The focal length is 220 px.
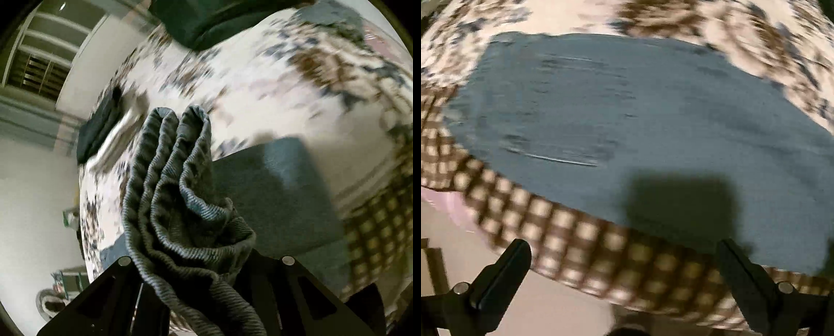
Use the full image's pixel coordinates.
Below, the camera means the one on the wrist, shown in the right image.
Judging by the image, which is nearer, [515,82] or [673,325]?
[515,82]

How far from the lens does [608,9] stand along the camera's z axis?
0.306 metres

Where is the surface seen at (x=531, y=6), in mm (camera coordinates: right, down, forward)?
(-184, -318, 326)

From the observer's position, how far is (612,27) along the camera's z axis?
29.3 cm

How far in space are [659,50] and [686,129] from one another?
12.3 cm

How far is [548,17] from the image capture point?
310 millimetres

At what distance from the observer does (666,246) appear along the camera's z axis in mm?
217

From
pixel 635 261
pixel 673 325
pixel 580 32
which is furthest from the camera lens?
pixel 673 325

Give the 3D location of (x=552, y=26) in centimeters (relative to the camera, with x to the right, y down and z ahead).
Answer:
(-12.1, -23.3, 30.2)

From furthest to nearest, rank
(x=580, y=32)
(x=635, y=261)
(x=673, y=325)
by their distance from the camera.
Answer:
(x=673, y=325) → (x=580, y=32) → (x=635, y=261)

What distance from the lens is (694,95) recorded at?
0.825ft

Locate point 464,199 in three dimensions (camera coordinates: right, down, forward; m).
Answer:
(-0.217, 0.041, 0.240)

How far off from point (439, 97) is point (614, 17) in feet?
1.101

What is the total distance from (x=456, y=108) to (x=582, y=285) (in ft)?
1.052

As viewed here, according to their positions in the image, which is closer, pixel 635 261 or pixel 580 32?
pixel 635 261

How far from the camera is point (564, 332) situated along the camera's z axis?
2.001 ft

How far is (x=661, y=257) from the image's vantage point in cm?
21.6

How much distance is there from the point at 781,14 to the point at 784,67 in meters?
0.181

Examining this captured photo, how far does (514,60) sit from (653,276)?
1.126 feet

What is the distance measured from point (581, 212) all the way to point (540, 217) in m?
0.047

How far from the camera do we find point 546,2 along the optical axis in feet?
1.065

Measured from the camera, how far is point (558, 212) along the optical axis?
0.761ft

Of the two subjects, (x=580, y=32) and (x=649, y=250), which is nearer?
(x=649, y=250)
